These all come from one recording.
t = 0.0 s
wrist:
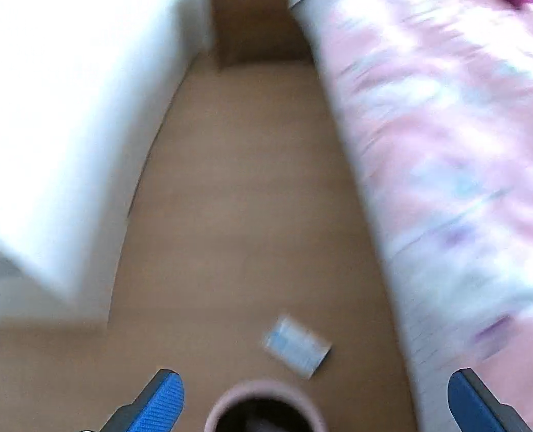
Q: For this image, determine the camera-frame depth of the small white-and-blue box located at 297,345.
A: 631mm, roughly.
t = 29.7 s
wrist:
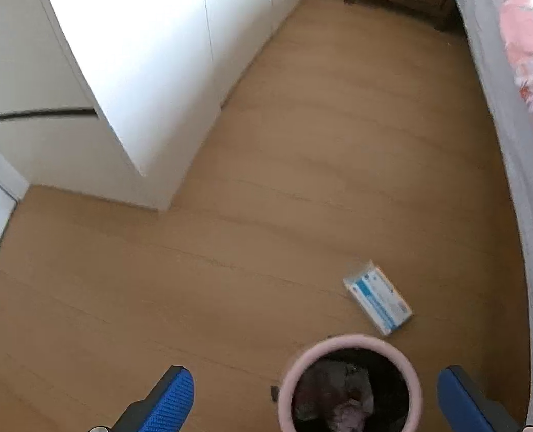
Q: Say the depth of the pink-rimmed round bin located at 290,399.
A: Looks like 317mm.
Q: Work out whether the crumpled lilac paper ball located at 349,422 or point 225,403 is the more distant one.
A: That's point 225,403.
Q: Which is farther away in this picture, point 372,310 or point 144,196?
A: That's point 144,196.
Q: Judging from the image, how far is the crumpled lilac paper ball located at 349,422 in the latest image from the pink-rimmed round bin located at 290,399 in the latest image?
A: Somewhere around 160mm.
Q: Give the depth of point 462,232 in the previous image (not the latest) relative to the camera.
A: Maybe 200mm.
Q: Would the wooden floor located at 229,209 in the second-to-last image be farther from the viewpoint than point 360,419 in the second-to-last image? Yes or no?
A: Yes
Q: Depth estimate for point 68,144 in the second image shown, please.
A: It's about 530mm away.
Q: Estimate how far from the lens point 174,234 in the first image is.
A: Estimated at 879mm.
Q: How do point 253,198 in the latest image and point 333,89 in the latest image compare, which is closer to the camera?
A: Pretty sure it's point 253,198 in the latest image.
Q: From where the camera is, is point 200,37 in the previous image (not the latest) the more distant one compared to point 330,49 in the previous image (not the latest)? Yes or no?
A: Yes
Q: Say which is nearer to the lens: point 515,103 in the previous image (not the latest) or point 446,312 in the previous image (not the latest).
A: Point 446,312 in the previous image (not the latest) sits closer.
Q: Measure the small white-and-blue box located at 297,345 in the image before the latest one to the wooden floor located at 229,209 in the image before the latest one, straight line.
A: I'd say 439mm.
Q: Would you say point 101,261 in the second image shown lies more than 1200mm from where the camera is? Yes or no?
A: No
